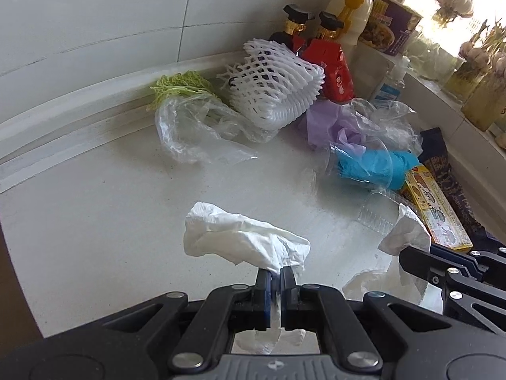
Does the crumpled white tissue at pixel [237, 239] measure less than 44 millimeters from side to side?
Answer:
yes
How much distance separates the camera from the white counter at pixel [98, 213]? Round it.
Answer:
The white counter at pixel [98, 213] sits about 21 centimeters away.
